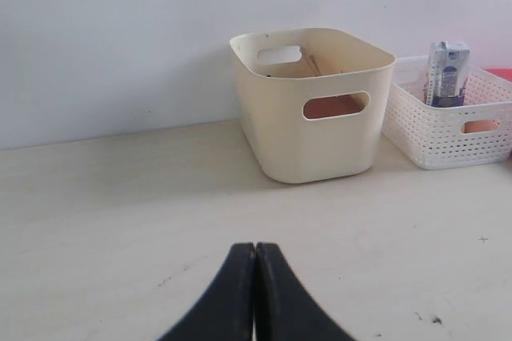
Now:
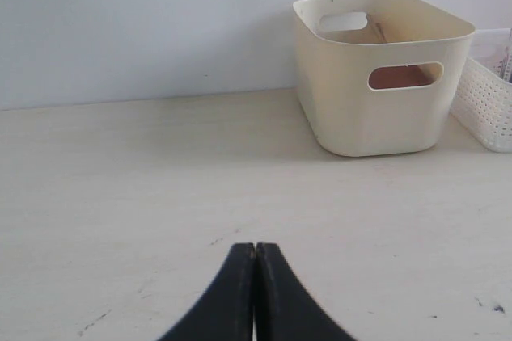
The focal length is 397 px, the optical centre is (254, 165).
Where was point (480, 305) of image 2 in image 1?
[420, 318]
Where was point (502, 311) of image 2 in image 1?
[440, 322]
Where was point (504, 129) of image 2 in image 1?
[430, 148]
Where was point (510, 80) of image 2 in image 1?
[432, 103]
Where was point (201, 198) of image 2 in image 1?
[148, 238]
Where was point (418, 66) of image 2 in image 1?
[348, 95]
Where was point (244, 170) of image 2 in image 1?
[191, 205]
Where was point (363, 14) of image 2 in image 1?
[297, 47]
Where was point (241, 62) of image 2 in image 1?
[184, 97]
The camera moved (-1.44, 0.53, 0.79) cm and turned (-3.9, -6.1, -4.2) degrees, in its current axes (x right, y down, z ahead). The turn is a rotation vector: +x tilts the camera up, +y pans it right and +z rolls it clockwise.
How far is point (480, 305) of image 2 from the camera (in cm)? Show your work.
Same point in image 1: (420, 318)
Lens distortion: small
With the camera's turn undone = (420, 318) rotated by (3.9, 6.1, 4.2) degrees = (456, 308)
Parallax in x = 456 − 480 = -24 px
Pixels from centre = 456 − 254 = 202 px
Depth = (focal length × move right − pixels from centre × move ahead) / parallax = (397 × (-1.44) − 202 × 0.79) / (-24) = (-571.68 − 159.58) / (-24) = -731.26 / (-24) = 30.5 cm
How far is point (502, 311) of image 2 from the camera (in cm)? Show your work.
Same point in image 1: (440, 322)
Lens distortion: small
With the camera's turn undone = (440, 322) rotated by (3.9, 6.1, 4.2) degrees = (477, 314)
Parallax in x = 477 − 502 = -25 px
Pixels from centre = 477 − 254 = 223 px
Depth = (focal length × move right − pixels from centre × move ahead) / parallax = (397 × (-1.44) − 223 × 0.79) / (-25) = (-571.68 − 176.17) / (-25) = -747.85 / (-25) = 29.9 cm
